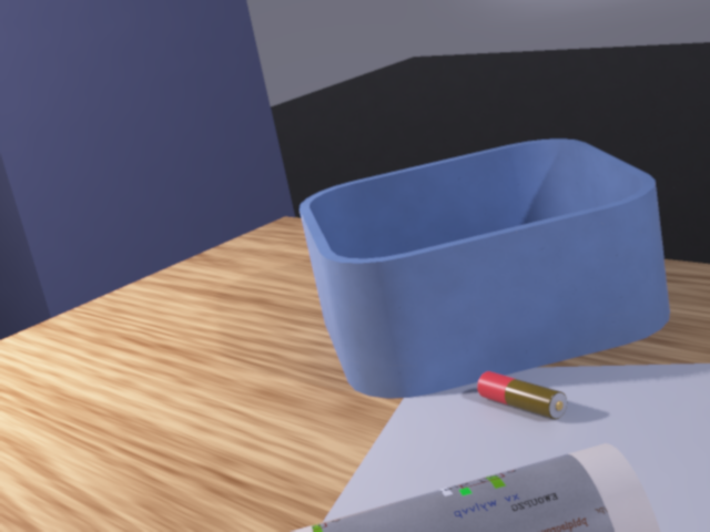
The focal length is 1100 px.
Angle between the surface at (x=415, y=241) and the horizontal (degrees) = 90
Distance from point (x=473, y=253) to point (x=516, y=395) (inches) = 3.1
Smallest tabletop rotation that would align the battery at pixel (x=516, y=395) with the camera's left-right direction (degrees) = 50
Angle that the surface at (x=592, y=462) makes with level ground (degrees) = 2
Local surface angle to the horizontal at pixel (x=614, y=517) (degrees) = 47
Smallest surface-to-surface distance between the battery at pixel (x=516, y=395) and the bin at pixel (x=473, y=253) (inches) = 0.7
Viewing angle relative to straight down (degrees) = 72
